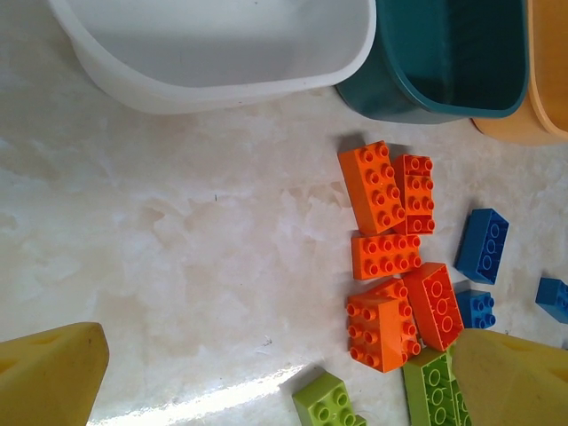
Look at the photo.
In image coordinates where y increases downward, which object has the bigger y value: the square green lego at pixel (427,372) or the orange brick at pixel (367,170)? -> the square green lego
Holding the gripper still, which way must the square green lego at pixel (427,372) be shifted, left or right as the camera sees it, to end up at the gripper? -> left
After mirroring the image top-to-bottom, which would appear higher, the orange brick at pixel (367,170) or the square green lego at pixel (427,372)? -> the square green lego
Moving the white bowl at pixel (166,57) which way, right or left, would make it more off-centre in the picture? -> left
